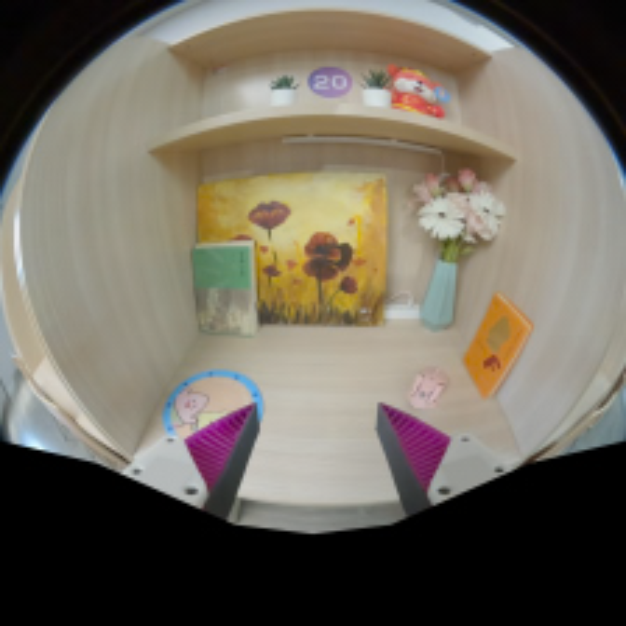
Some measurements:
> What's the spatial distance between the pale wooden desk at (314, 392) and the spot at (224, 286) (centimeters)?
34 centimeters
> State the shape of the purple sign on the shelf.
Round, like an oval
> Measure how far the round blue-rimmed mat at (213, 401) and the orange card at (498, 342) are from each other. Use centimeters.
59 centimeters
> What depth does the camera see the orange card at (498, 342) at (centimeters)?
38 centimeters
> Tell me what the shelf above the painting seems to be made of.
It seems to be made of pale wood or a wood-look board.
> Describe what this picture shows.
A gripper with two magenta-ridged fingers faces a pale wooden nook holding a yellow flower painting, a vase of pink and white flowers, a green-and-white book-like item, an orange item, a round blue-rimmed mat and a shelf with small potted plants.
